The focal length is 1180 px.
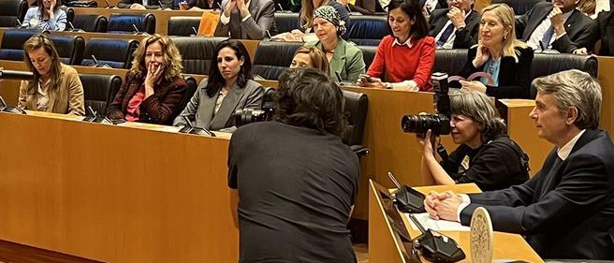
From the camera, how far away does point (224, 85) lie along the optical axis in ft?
18.5

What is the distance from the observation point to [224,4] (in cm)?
808

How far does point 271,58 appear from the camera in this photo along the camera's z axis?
6695 mm

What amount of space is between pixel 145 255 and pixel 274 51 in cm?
191

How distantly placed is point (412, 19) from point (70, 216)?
2.06 metres

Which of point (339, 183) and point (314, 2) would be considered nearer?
point (339, 183)

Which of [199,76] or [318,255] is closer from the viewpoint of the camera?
[318,255]

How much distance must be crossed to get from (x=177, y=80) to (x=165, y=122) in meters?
0.23

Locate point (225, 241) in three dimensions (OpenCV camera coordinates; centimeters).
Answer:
(-34, 45, 486)

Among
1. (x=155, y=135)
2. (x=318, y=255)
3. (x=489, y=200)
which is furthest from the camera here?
(x=155, y=135)

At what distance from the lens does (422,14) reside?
6241 mm

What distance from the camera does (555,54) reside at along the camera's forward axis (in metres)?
5.83

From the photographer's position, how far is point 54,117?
17.8ft

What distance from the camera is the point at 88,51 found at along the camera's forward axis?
7607mm

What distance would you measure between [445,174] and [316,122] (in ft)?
3.16

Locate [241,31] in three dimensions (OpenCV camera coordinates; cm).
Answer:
(-43, -67, 785)

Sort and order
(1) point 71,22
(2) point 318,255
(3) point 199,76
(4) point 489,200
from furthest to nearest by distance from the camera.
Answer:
(1) point 71,22 > (3) point 199,76 > (4) point 489,200 > (2) point 318,255

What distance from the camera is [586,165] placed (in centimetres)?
343

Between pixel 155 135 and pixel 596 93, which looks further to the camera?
pixel 155 135

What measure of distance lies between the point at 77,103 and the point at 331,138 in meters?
3.25

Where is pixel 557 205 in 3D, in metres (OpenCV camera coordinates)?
(0.71, 0.21, 3.45)

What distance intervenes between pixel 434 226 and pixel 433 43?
2938 mm

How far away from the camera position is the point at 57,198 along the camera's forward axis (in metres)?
5.45
